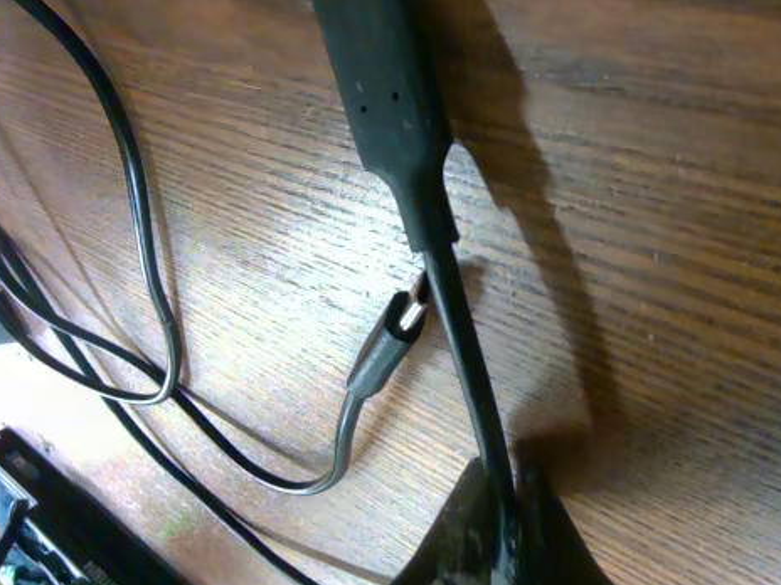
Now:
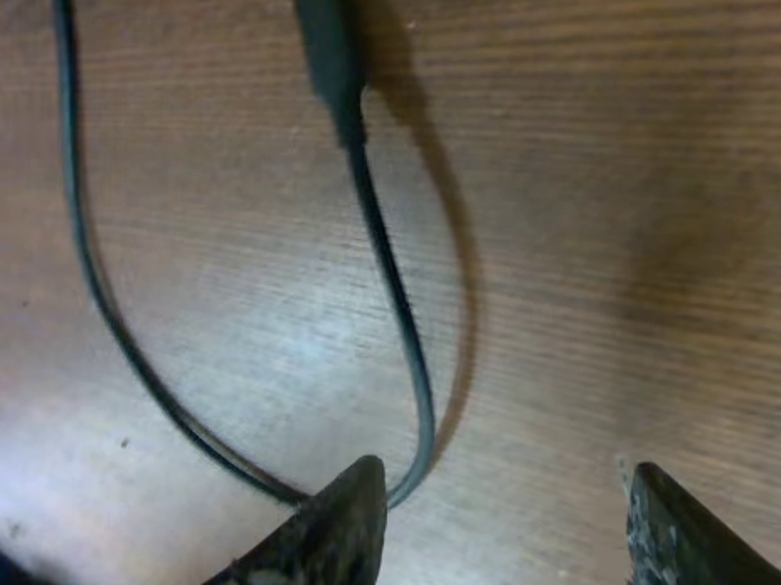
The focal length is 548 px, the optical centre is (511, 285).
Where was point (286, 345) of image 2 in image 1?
[275, 423]
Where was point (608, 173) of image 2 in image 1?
[657, 427]
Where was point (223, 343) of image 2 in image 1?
[209, 394]
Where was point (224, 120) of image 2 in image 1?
[183, 189]
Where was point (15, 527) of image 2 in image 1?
[46, 445]
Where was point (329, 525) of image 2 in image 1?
on the gripper
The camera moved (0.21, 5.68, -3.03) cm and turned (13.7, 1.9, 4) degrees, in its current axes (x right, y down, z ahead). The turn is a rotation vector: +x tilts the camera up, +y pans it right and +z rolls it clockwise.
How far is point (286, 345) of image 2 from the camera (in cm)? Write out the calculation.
In image 1: (275, 423)
Lens distortion: small
Without the rotation = (275, 423) rotated by (-13.7, -1.9, -4) degrees = (244, 598)
Disparity in y = 598 − 345 = 253 px
Pixels from centre = 598 − 285 = 313 px
Depth = (focal length × move down − pixels from centre × move ahead) / disparity = (548 × 5.68 − 313 × (-3.03)) / 253 = (3112.64 − (-948.39)) / 253 = 4061.03 / 253 = 16.1 cm
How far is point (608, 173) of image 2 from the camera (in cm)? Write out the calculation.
In image 1: (657, 427)
Lens distortion: small
Without the rotation = (657, 427) rotated by (-13.7, -1.9, -4) degrees = (666, 566)
Disparity in y = 566 − 173 = 393 px
Pixels from centre = 566 − 285 = 281 px
Depth = (focal length × move down − pixels from centre × move ahead) / disparity = (548 × 5.68 − 281 × (-3.03)) / 393 = (3112.64 − (-851.43)) / 393 = 3964.07 / 393 = 10.1 cm
